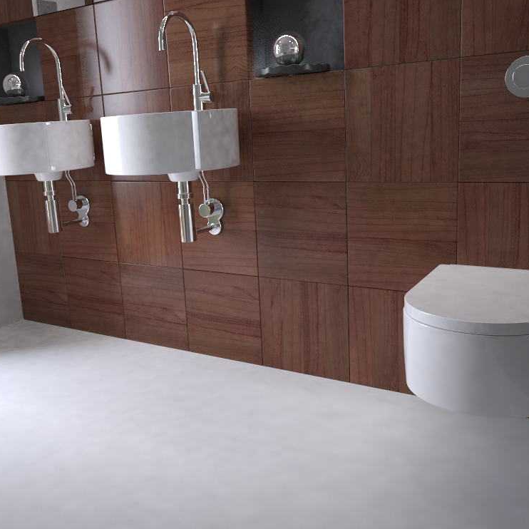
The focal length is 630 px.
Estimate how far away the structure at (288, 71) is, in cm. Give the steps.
Endpoints: (255, 73), (330, 65)
True size ≈ 22.5 cm
Apparent size = √((330 - 255)² + (73 - 65)²) = 75 px
Depth = focal length × true size / apparent size = 630 × 22.5 / 75 = 189.0 cm
